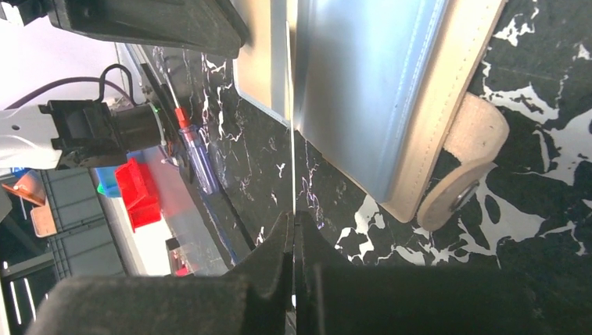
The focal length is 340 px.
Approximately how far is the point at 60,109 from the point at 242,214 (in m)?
0.27

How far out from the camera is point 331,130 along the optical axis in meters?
0.16

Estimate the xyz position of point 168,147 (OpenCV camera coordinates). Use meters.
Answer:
(-0.190, -0.029, 0.507)

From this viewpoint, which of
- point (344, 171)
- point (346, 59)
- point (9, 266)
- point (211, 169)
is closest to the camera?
point (346, 59)

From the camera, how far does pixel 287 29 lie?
0.523ft

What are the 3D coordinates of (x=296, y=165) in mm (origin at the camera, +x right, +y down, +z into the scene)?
(0, -1, 217)

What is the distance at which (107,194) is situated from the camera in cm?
91.6

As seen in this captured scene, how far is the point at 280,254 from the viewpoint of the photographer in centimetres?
9.2

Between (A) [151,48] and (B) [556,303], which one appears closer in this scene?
(B) [556,303]

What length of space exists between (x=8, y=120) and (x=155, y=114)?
16.0 cm

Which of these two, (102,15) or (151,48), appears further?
(151,48)

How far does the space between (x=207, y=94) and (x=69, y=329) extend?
0.31 meters

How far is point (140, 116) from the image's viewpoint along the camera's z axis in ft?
1.54

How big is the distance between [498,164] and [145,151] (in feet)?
2.75

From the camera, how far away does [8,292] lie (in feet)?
7.60

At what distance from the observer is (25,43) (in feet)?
2.03

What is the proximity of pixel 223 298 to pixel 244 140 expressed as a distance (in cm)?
25.2

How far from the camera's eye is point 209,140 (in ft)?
1.18

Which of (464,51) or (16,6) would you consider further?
(16,6)

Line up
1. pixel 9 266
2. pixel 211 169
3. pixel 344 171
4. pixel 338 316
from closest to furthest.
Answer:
pixel 338 316 < pixel 344 171 < pixel 211 169 < pixel 9 266

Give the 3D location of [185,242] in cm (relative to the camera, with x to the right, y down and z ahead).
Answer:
(-24.4, 16.6, 74.7)

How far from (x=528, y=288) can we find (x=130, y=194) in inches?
34.92

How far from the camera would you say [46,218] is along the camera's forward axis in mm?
2263
